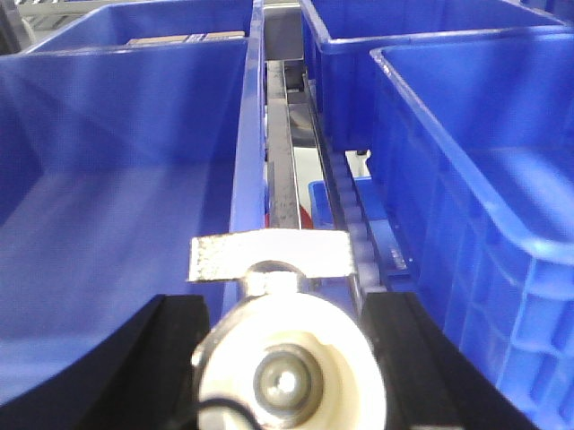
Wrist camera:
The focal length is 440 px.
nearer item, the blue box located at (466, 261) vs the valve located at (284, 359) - The valve.
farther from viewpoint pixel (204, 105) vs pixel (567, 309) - Pixel (204, 105).
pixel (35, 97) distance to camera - 59.7 cm.
